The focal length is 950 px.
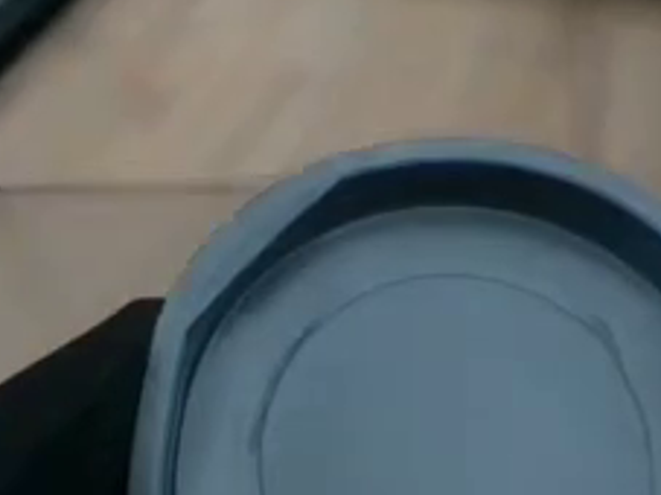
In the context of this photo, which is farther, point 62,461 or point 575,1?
point 575,1

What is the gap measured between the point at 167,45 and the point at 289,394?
358mm

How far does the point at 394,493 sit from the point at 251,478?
13mm

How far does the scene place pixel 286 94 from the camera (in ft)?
1.297

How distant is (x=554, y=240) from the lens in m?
0.096

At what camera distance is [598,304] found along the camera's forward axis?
9.3 cm

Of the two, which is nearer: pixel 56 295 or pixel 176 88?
pixel 56 295

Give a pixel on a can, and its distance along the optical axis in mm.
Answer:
[467, 435], 90 mm

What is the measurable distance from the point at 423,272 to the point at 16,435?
4.2 centimetres

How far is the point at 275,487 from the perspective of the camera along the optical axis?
0.290 feet

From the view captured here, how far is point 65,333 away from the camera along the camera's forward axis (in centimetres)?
32.4

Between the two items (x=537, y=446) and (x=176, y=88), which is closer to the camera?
(x=537, y=446)

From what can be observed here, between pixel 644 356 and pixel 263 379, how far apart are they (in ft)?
0.122

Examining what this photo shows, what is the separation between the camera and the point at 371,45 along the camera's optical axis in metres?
0.411

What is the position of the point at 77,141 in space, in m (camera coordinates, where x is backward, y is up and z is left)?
(-0.389, 0.044, 0.103)

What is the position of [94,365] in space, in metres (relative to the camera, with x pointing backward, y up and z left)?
(-0.088, -0.011, 0.021)

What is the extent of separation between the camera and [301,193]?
9.6 centimetres

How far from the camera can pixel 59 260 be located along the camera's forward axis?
347mm
